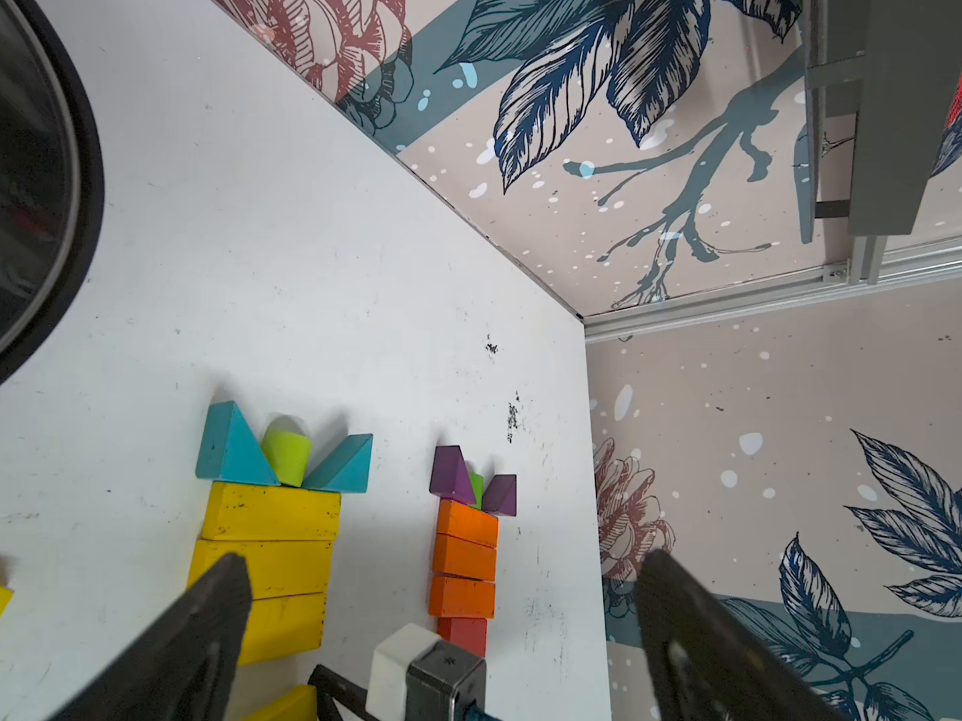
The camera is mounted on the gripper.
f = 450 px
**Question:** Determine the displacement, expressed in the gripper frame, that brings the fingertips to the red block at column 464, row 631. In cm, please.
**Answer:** right by 2.1, down by 34.1, forward by 18.3

